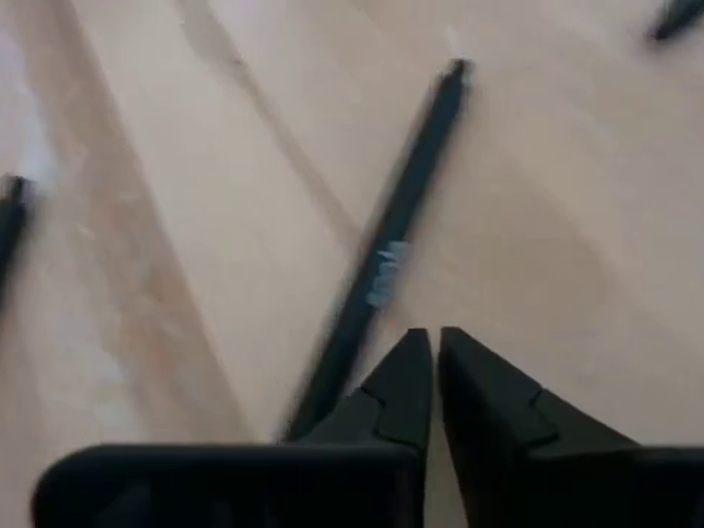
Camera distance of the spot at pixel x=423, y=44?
Close to 14.9cm.
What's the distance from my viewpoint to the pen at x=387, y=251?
Looks like 11.7cm.
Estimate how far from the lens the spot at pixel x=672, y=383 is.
It's roughly 9.4cm from the lens.
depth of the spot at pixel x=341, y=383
I'd say 10.6cm.
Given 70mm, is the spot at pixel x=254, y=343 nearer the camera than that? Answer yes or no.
No
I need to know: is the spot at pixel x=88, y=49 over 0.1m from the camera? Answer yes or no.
Yes
